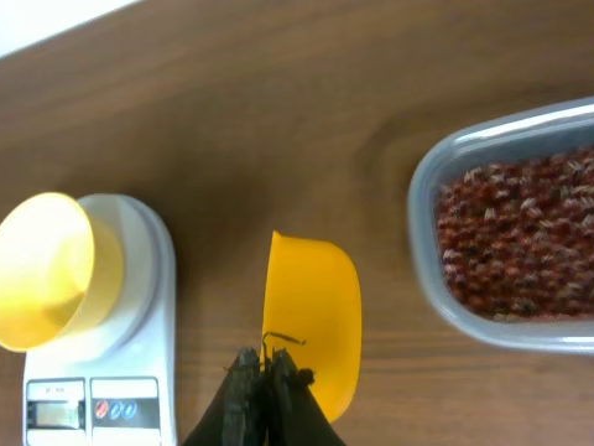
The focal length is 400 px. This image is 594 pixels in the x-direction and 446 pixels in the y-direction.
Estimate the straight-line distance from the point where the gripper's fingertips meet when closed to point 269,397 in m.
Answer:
0.016

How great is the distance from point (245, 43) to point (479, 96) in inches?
8.81

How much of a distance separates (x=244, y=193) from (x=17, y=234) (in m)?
0.193

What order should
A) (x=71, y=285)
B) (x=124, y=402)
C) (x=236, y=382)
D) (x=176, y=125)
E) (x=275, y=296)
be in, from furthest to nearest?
1. (x=176, y=125)
2. (x=71, y=285)
3. (x=124, y=402)
4. (x=275, y=296)
5. (x=236, y=382)

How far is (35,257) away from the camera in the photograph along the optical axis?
0.333 m

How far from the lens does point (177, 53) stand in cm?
42.4

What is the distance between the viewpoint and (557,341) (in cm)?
19.1

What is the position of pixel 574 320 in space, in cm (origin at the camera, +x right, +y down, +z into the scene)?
(14.7, 5.2, 22.2)

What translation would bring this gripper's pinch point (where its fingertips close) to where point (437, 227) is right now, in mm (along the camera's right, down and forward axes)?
(90, -32, 152)

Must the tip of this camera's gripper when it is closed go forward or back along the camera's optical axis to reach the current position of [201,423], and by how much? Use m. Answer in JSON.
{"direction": "back", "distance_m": 0.034}

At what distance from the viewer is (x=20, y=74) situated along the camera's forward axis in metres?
0.511

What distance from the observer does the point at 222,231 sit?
34.5 cm

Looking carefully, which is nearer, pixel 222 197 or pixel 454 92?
pixel 454 92

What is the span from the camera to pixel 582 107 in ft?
0.700

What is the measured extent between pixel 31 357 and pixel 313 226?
28.0cm

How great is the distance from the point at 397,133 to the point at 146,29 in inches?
12.77

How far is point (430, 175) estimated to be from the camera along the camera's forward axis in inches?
9.02

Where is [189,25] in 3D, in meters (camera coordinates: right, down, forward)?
(-0.118, -0.217, 0.431)

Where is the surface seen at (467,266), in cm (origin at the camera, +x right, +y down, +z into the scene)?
(9.7, 2.5, 23.7)

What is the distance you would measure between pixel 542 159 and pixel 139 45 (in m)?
0.420

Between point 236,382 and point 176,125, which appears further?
point 176,125

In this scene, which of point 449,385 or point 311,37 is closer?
point 449,385

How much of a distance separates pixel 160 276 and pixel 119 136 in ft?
0.605

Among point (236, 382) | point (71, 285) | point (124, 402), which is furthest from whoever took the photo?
point (71, 285)

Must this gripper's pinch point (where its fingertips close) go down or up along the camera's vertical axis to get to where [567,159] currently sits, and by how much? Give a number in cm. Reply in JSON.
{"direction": "up", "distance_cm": 7.1}

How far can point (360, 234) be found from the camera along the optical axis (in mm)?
307

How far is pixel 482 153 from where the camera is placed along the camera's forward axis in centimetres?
23.6
